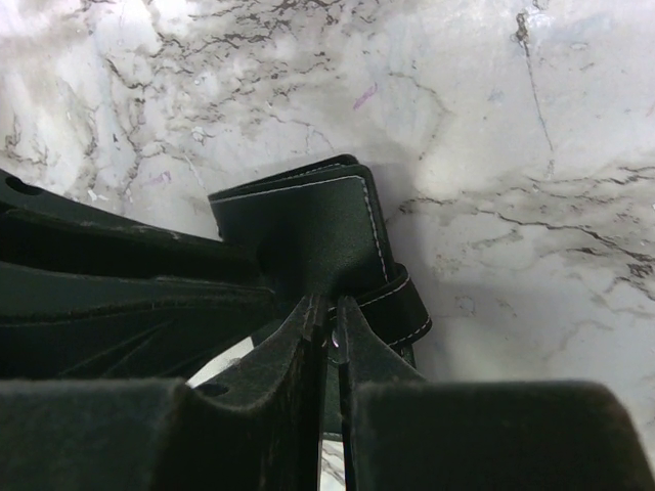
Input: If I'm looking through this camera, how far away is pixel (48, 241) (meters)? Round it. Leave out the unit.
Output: 0.14
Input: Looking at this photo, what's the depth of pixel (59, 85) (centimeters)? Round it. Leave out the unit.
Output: 24
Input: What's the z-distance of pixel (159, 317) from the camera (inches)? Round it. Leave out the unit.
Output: 5
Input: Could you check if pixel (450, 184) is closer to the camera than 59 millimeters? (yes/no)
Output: No.
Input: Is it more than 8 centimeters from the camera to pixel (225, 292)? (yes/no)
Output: Yes.
